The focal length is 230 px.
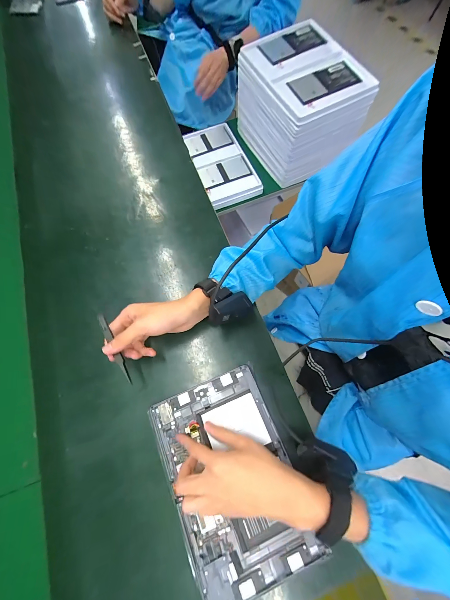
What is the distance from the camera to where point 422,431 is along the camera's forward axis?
0.840ft

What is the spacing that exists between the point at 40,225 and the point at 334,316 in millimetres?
598

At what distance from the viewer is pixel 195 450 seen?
308 mm

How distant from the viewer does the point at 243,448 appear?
30.2cm

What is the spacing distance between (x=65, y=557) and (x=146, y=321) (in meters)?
0.31

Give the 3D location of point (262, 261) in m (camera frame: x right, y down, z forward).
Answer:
(0.061, -0.063, 0.380)

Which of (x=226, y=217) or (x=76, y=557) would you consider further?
(x=226, y=217)

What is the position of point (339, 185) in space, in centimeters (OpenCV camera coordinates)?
(15.2, -15.2, 31.2)

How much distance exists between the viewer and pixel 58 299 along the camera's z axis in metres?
0.43

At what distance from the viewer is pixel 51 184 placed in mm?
535

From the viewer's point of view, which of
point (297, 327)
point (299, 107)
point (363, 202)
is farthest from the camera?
point (299, 107)

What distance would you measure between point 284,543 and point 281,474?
0.385 ft

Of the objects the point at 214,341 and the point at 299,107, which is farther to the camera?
the point at 299,107

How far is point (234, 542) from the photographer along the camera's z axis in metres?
0.31

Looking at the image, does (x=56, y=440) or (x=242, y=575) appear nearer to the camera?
(x=242, y=575)

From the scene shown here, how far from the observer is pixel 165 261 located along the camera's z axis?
45.6cm

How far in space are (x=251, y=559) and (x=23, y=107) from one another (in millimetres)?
962

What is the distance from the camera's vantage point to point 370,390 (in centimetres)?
34.1

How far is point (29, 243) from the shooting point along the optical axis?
0.47 m

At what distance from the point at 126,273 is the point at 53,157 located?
359 millimetres

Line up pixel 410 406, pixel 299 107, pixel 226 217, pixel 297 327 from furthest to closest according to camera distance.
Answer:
pixel 226 217 > pixel 299 107 > pixel 297 327 > pixel 410 406

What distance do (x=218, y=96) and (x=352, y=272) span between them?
91.6cm

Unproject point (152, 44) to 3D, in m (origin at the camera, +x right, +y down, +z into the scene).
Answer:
(-0.307, -1.085, 0.996)
